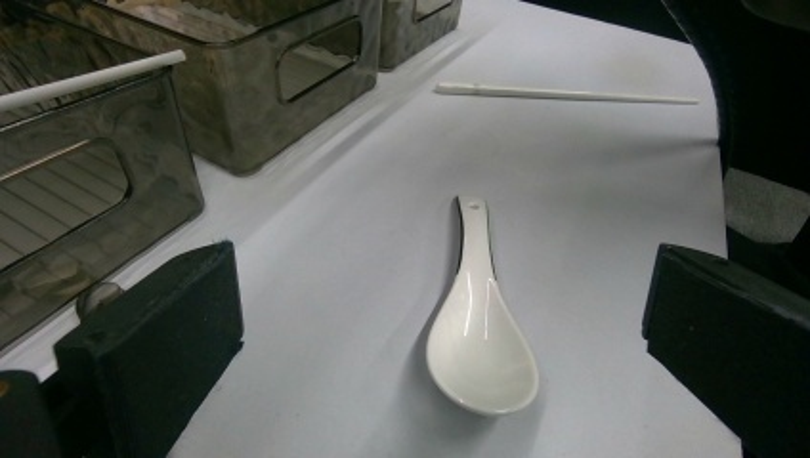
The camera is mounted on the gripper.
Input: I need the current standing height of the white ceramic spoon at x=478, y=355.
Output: 2.0 cm
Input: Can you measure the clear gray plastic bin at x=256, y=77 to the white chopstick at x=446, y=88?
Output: 17.1 cm
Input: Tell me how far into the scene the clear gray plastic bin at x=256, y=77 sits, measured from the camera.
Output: 21.1 cm
